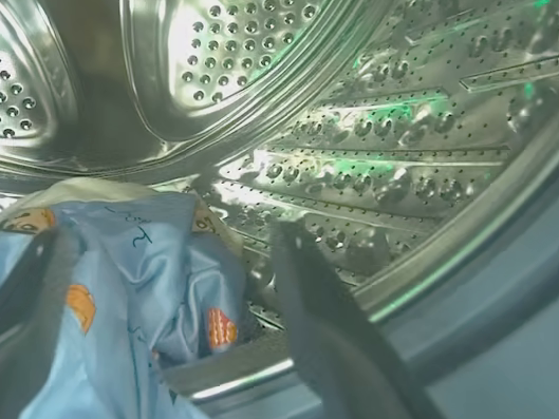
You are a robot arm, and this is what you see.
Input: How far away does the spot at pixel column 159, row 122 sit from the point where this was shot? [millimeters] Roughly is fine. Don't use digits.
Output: four hundred twenty-seven millimetres
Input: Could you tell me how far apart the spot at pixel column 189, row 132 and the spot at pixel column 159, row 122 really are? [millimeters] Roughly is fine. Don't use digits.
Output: twenty-seven millimetres
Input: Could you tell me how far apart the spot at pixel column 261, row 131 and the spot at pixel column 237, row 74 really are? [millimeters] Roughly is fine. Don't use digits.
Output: fifty-one millimetres
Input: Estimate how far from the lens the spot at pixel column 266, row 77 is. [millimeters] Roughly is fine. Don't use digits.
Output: four hundred twenty millimetres
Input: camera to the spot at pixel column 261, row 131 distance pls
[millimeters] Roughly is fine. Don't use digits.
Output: four hundred twenty millimetres
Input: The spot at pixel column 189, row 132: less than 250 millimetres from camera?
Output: no
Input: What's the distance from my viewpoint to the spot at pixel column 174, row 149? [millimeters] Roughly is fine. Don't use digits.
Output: four hundred forty millimetres
